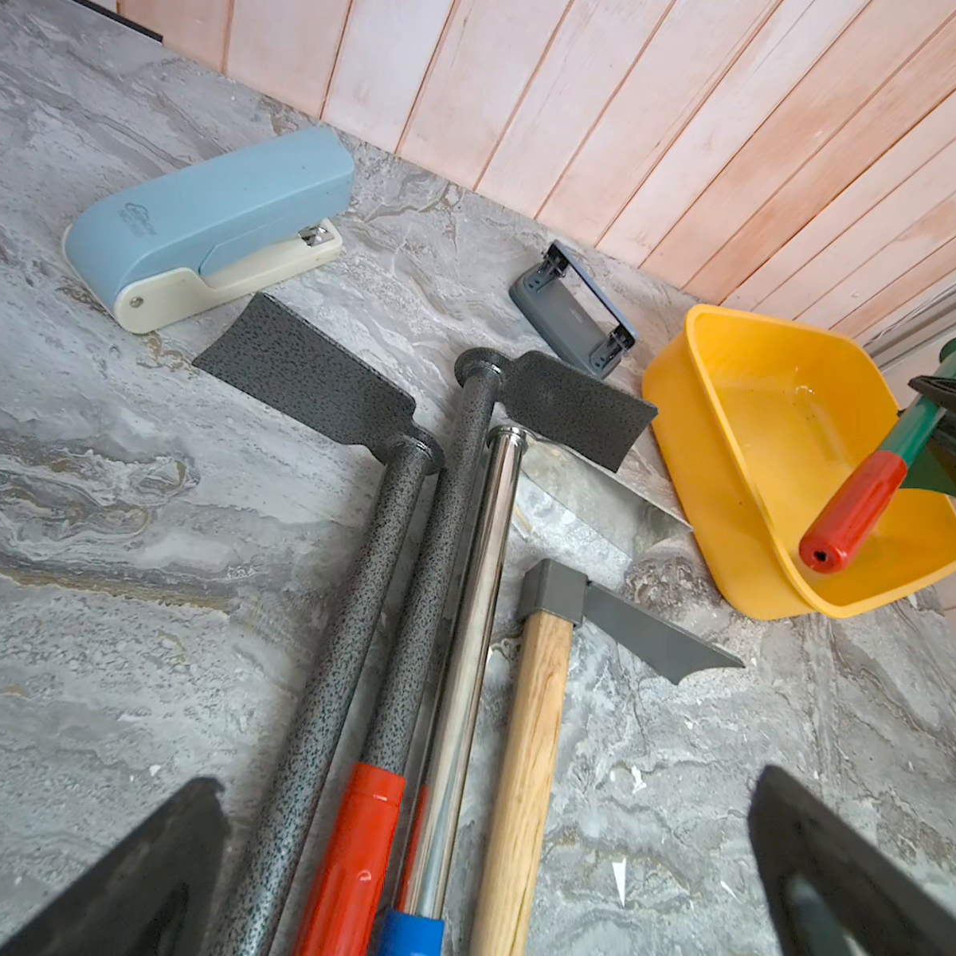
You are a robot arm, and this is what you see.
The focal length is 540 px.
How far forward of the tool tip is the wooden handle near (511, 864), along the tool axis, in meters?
About 0.081 meters.

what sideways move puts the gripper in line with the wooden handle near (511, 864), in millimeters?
Looks like 12 millimeters to the right.

